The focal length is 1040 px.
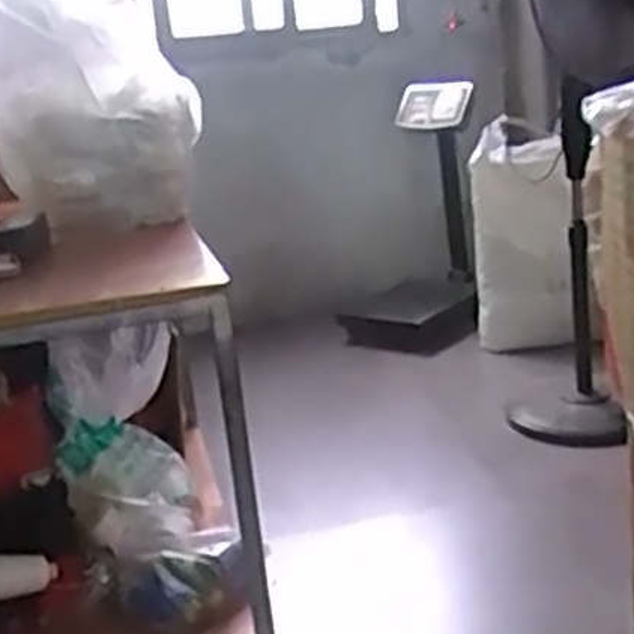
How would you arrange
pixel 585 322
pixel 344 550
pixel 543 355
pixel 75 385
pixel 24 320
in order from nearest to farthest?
pixel 24 320, pixel 75 385, pixel 344 550, pixel 585 322, pixel 543 355

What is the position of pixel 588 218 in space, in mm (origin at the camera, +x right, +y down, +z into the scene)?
(613, -223, 2310)

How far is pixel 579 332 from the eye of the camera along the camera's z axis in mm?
2570

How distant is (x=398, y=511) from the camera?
7.164ft

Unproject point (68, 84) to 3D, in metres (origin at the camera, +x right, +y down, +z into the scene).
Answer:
(-0.394, -0.368, 1.655)

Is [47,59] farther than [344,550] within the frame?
No

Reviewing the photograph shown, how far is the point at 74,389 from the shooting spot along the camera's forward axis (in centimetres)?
175.0

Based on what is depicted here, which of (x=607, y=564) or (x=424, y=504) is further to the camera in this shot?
(x=424, y=504)

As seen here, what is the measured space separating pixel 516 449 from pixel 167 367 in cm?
81.3

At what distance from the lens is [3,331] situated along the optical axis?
1225mm

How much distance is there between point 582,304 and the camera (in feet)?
8.31

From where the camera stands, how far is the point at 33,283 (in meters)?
1.63

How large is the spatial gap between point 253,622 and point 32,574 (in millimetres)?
302

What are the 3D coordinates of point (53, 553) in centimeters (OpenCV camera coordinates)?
(-36.2, 32.5, 145.2)

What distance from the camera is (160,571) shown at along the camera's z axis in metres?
1.52

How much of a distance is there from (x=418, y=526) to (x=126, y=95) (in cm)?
103.3

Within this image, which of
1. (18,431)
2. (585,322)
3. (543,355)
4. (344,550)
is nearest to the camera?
(18,431)

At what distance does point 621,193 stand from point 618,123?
8.4cm

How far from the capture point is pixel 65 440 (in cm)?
169.2

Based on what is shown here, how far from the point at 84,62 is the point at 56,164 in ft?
0.56

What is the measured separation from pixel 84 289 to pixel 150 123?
0.958 feet

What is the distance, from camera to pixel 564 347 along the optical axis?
104.30 inches

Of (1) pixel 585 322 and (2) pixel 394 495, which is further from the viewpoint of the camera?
(1) pixel 585 322
